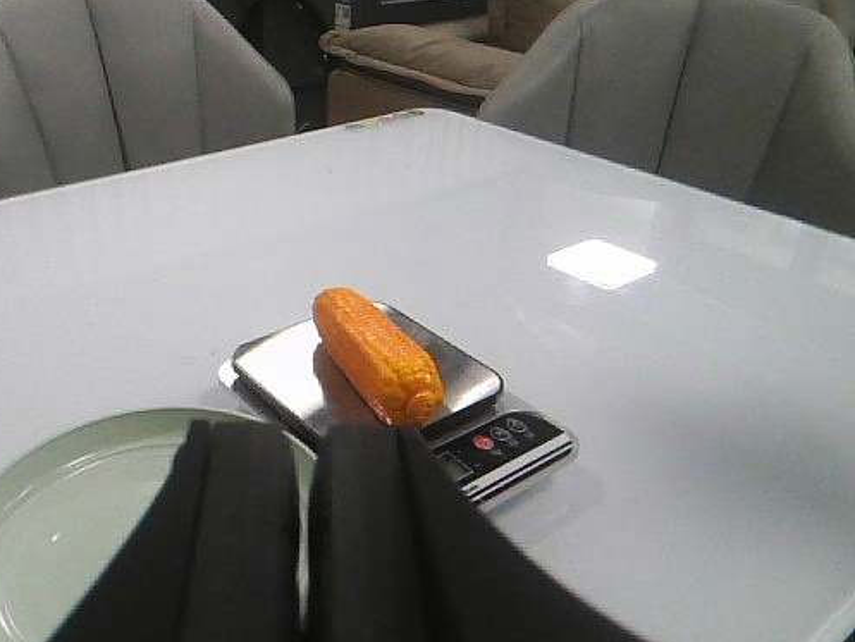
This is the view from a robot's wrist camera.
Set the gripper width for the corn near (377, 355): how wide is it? about 4.7 centimetres
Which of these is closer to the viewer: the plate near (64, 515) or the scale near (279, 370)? the plate
